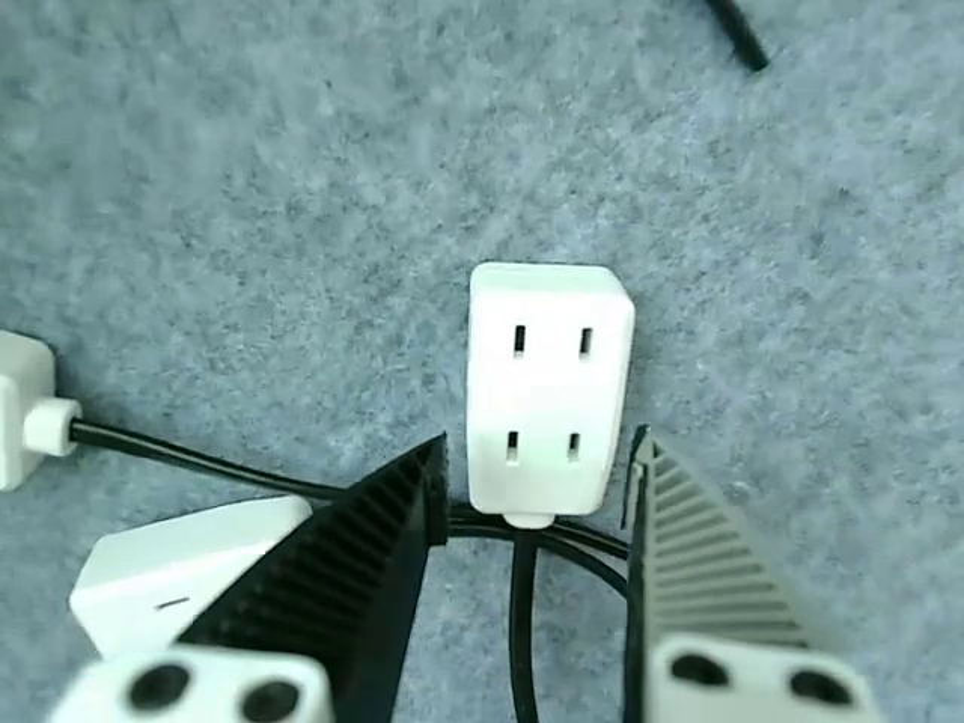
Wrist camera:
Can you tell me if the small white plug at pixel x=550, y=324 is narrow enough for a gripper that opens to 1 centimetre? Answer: no
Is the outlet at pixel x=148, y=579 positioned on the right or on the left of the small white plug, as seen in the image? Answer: left
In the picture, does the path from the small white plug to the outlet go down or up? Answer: down
